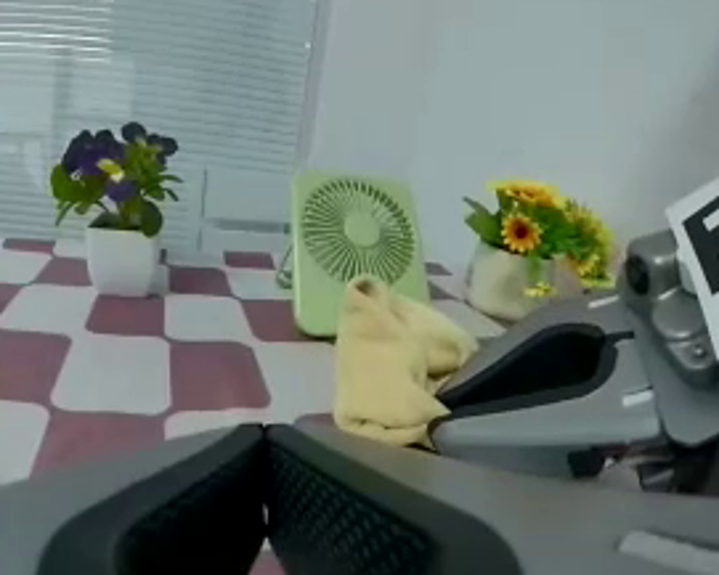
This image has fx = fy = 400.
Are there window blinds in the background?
Yes, there are blinds at the upper left.

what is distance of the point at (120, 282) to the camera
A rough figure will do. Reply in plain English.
The estimated depth of the point at (120, 282) from the camera is 315 mm.

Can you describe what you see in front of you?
A table with a red and white checkered surface holds a light green fan, with a potted plant on either side of it. Another gripper on the right is at a crumpled pale yellow cloth in front of the fan. Behind the table are a pale wall and a window with blinds.

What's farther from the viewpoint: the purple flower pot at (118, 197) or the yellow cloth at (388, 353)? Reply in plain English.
Between the purple flower pot at (118, 197) and the yellow cloth at (388, 353), the more distant from the lens is the purple flower pot.

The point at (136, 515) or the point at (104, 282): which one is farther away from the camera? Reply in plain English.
When the point at (136, 515) and the point at (104, 282) are compared by camera distance, the farther is the point at (104, 282).

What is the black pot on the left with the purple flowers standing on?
The pot is white; it's on the checkered surface.

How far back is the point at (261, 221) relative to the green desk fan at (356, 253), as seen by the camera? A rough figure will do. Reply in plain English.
Measured from the camera, the point at (261, 221) sits behind the green desk fan at (356, 253) by 468 mm.

